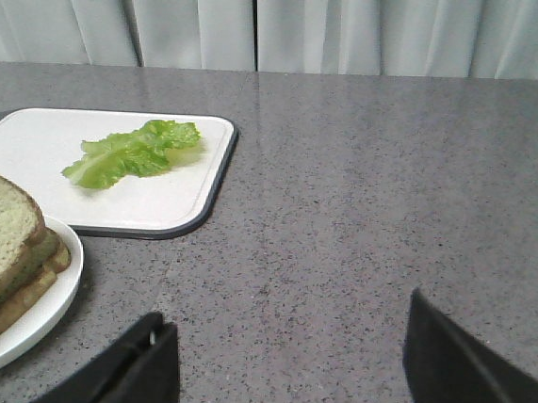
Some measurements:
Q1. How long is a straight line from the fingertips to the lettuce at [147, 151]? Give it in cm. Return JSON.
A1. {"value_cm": 43.1}

